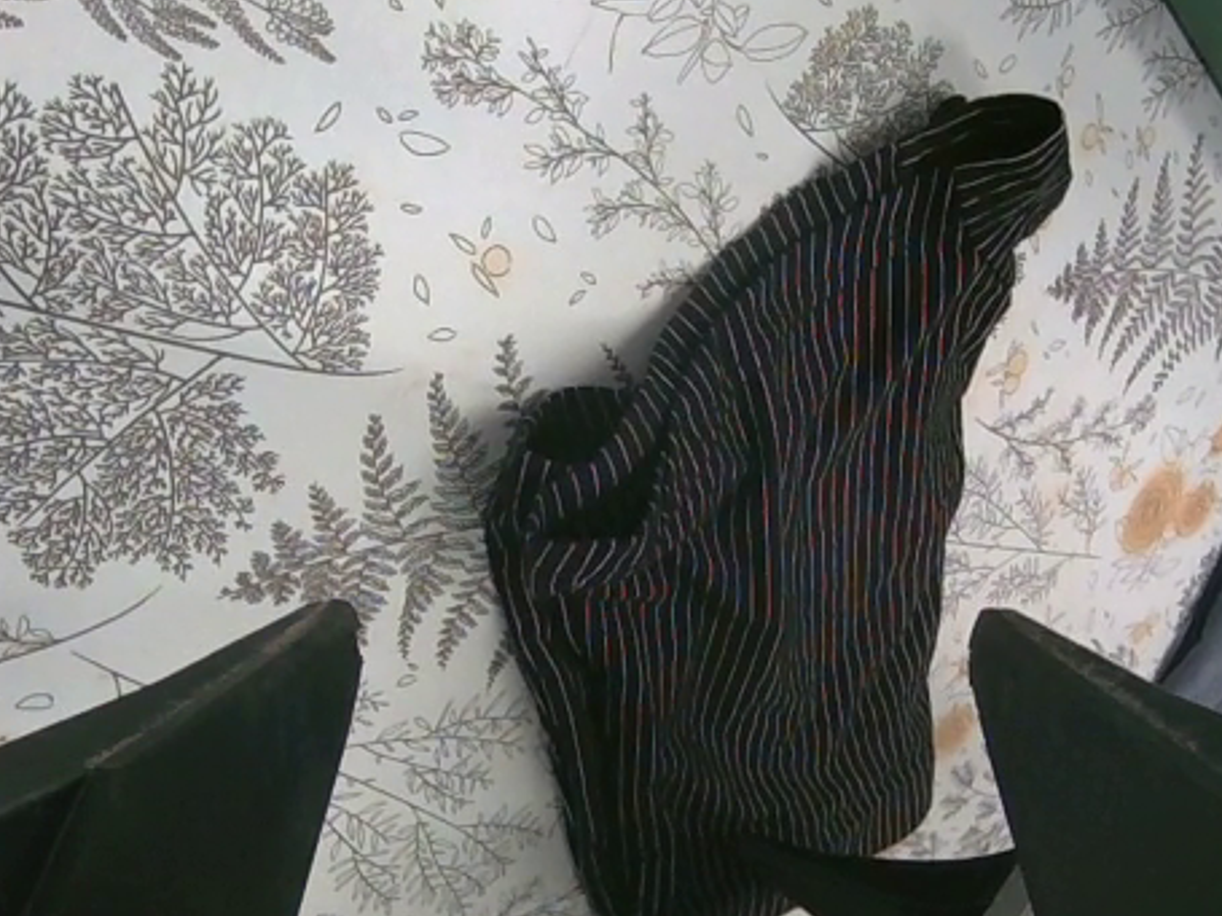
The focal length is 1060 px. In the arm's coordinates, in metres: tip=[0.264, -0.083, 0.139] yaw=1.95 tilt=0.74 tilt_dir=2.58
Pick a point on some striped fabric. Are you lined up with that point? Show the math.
Striped fabric: pixel (721, 530)
Spot straight below the gripper: (344, 380)
Error right in the image: about 0.092 m
Error up in the image: about -0.058 m
Image right, in the arm's axes = (cos(yaw), sin(yaw)) = (cos(1.95), sin(1.95)) = (-0.370, 0.929)
Image up, in the arm's axes = (-sin(yaw), cos(yaw)) = (-0.929, -0.370)
Move = error right * image right + error up * image up = 0.092 * (-0.370, 0.929) + (-0.058) * (-0.929, -0.370) = (0.020, 0.107) m
Target = tip + move = (0.264, -0.083) + (0.020, 0.107) = (0.284, 0.024) m
Distance to move = sqrt(0.020^2 + 0.107^2) = 0.109 m
Lined up (within 0.02 m)? 0.109 >= 0.02, so no
